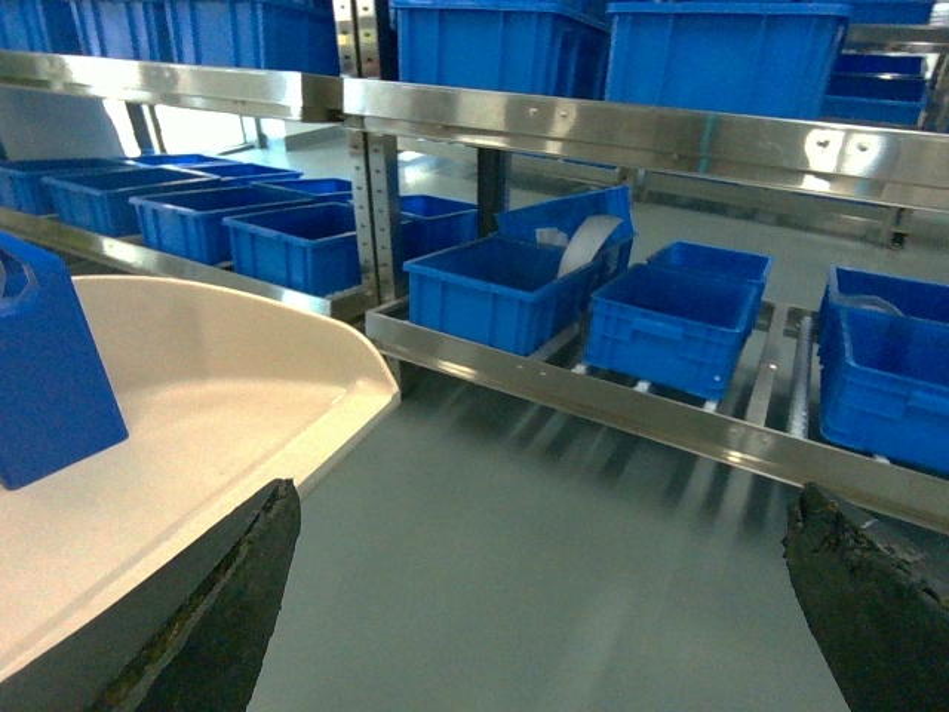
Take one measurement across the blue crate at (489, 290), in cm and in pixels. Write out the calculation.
Real size ≈ 44.7 cm
Edges: (410, 275), (580, 309)
Size in pixels = √((580 − 410)² + (309 − 275)²) = 173 px
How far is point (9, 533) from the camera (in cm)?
20.6
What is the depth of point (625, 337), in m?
1.275
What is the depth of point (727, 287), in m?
1.520
